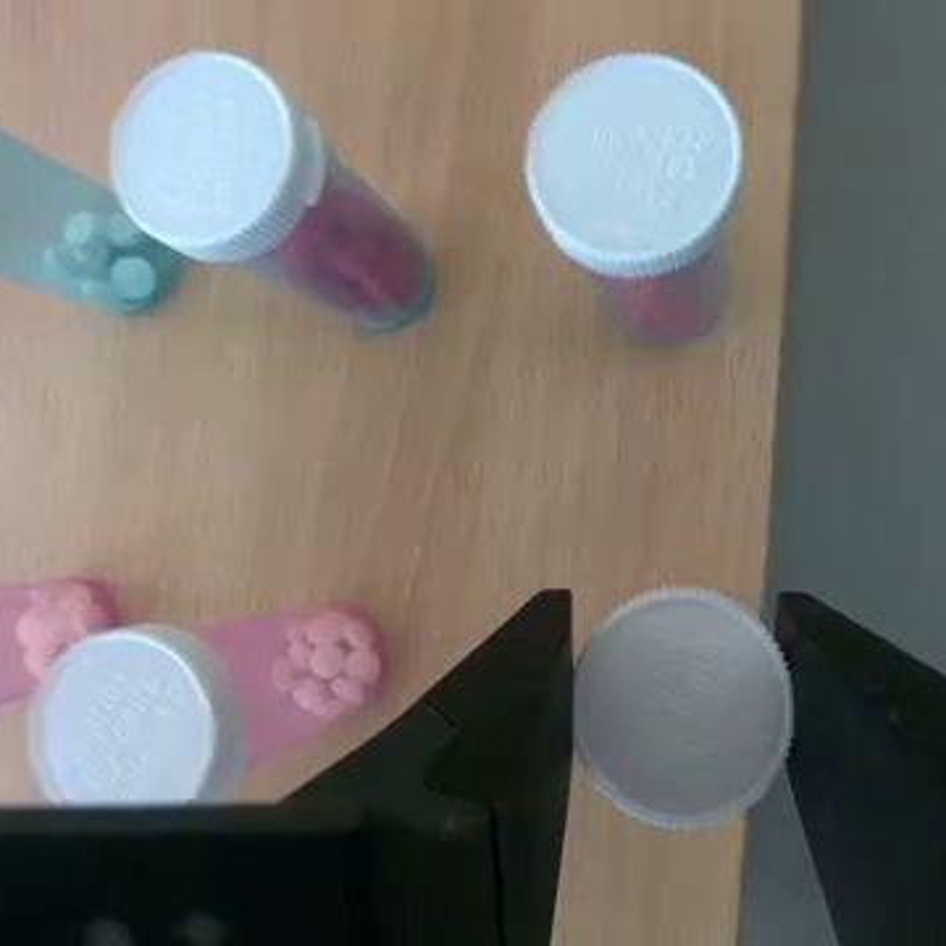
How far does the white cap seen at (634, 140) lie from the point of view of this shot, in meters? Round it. 0.10 meters
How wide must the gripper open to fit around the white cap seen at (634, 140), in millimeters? 26 millimeters
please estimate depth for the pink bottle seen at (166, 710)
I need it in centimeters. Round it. 11 centimeters
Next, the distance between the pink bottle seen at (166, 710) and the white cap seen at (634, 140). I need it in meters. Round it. 0.09 meters
